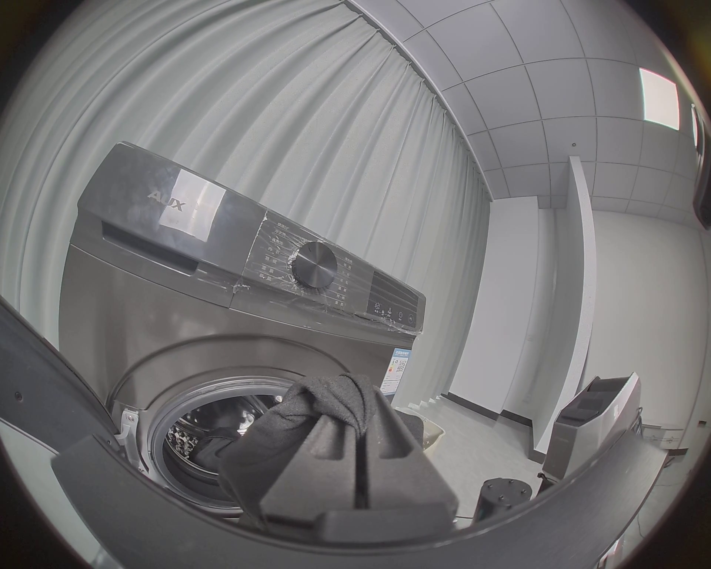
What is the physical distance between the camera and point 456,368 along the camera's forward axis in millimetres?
2158

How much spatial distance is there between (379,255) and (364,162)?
528mm

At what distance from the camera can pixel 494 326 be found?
202.8 centimetres

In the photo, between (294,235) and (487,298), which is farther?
(487,298)

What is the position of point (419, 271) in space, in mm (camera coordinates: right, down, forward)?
(448, -86, 1317)

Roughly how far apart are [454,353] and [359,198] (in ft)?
6.610

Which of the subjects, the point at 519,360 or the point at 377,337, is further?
the point at 519,360

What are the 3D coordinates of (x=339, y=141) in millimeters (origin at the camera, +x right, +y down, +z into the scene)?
(-79, -716, 834)

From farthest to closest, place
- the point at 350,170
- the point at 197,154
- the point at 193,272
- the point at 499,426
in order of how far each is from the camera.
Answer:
the point at 499,426
the point at 350,170
the point at 197,154
the point at 193,272

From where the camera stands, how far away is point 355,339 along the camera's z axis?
1.011ft

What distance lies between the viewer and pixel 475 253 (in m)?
2.100

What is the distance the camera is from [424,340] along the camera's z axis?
1.494 meters

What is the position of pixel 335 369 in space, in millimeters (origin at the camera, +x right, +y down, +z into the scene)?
(-33, 142, 300)

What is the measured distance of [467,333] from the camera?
2210 mm

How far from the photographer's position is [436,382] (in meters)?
1.812

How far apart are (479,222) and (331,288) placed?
8.683ft

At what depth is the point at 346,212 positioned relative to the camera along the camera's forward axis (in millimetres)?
899

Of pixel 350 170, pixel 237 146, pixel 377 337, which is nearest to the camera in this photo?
pixel 377 337

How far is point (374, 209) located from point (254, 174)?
2.065 feet

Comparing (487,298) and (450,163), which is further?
(487,298)

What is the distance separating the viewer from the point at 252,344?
0.220 meters

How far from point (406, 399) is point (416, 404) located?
24.9 centimetres

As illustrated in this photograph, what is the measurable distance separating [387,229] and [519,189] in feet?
8.577
